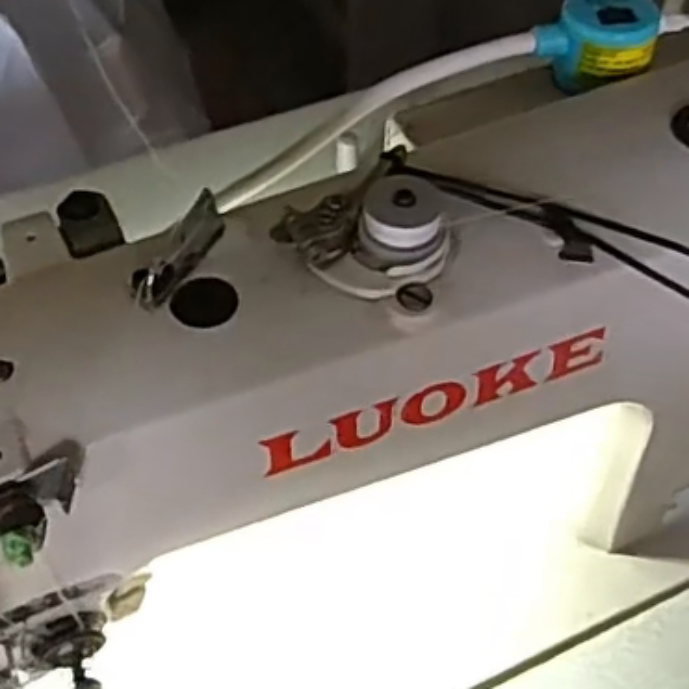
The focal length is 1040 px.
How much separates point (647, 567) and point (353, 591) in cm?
14.5

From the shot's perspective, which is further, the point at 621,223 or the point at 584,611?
the point at 584,611

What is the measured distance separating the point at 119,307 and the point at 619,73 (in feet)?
0.747

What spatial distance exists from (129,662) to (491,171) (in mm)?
282

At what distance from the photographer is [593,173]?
371mm

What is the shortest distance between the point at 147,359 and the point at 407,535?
25.1 centimetres

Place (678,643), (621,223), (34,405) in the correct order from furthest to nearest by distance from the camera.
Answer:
(678,643) > (621,223) > (34,405)

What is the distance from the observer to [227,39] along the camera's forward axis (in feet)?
7.133

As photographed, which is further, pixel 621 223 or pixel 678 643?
pixel 678 643

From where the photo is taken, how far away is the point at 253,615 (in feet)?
1.679

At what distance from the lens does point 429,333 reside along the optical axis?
33.0cm

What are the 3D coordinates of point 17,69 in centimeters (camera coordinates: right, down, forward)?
(-32.9, -27.7, 104.1)

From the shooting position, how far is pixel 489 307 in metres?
0.333

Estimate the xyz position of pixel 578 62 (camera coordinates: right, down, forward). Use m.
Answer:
(0.096, -0.116, 0.421)

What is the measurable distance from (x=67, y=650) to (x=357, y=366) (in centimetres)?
14.0

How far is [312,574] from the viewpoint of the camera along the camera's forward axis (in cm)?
52.2

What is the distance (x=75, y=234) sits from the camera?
1.191 feet

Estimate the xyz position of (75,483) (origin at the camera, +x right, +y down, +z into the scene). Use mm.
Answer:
(-78, 40, 303)

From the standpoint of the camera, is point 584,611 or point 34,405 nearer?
point 34,405

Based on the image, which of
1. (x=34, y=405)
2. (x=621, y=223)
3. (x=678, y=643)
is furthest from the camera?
(x=678, y=643)

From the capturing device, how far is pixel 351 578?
52.1 cm

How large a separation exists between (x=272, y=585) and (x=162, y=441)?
228 mm

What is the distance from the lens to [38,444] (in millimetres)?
298
